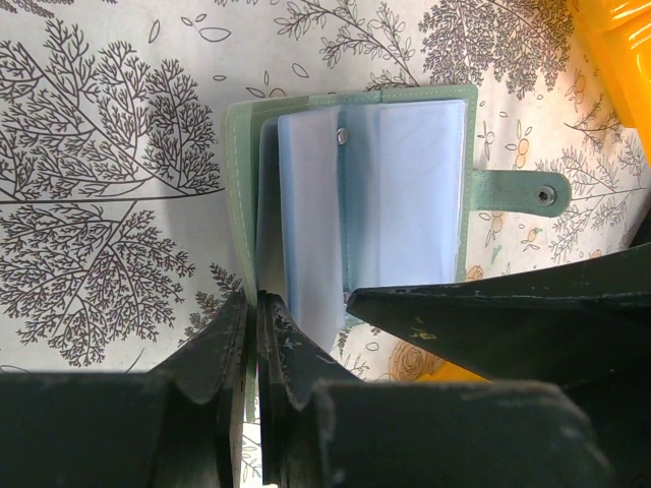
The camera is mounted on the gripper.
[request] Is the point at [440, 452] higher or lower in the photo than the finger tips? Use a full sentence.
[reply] In the photo, the point at [440, 452] appears lower than the finger tips.
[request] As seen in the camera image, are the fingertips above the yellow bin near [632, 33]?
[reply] No.
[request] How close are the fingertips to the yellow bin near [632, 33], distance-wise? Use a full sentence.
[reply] The straight-line distance between the gripper tips and the yellow bin near [632, 33] is 0.221m.
